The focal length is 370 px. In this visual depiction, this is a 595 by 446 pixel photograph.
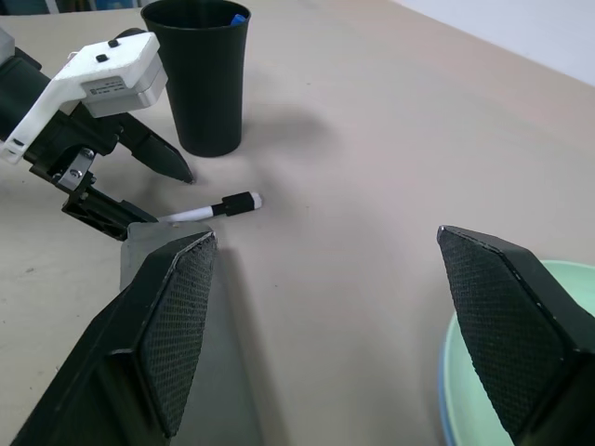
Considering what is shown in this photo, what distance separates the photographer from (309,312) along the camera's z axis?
22.7 cm

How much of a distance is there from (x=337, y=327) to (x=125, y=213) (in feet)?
0.517

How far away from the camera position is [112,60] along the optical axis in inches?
7.60

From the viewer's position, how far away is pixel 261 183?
307mm

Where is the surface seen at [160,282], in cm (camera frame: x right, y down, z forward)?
(-2.5, 1.1, 7.0)

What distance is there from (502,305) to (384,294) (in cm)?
17.0

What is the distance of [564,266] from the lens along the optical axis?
0.231 metres

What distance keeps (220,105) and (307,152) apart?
8.9 centimetres

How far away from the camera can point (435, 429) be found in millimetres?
184

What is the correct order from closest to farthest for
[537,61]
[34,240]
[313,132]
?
[34,240]
[313,132]
[537,61]

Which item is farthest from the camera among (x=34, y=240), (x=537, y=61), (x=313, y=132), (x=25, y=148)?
(x=537, y=61)

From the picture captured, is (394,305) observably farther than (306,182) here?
No

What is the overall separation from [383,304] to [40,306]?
0.214 metres

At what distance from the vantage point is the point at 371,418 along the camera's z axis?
18.8cm

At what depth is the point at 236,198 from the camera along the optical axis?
27.5cm

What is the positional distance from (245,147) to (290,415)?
0.234 metres

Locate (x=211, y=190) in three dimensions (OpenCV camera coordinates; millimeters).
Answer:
(-66, -26, 298)

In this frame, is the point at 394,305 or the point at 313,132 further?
the point at 313,132

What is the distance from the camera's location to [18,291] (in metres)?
0.231

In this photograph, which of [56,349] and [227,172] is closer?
[56,349]

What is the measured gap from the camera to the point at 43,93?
194 mm

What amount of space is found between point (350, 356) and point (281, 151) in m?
0.197

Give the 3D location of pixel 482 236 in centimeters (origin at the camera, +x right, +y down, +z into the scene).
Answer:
(4.5, 0.3, 8.7)
